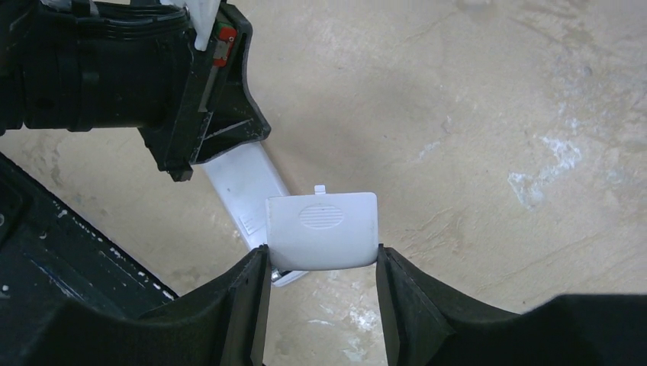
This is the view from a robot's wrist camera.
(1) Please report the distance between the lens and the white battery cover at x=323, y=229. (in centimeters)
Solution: 14 cm
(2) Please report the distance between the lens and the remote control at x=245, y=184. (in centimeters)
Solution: 28 cm
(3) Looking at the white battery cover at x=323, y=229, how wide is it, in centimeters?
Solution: 5 cm
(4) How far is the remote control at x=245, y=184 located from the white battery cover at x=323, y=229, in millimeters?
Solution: 161 mm
